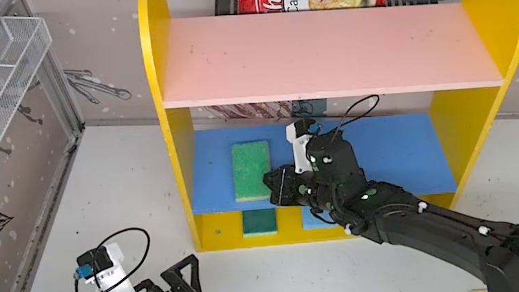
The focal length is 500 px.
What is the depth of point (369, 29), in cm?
80.6
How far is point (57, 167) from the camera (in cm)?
121.1
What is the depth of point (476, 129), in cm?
80.1
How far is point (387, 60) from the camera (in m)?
0.75
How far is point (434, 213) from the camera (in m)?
0.63
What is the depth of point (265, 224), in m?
1.01
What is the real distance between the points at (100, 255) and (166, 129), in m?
0.20
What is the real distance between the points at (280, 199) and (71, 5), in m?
0.61
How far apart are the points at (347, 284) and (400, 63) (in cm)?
44.0
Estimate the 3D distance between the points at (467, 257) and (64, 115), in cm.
101.7
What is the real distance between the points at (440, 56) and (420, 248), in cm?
30.5
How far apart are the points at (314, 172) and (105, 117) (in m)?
0.73
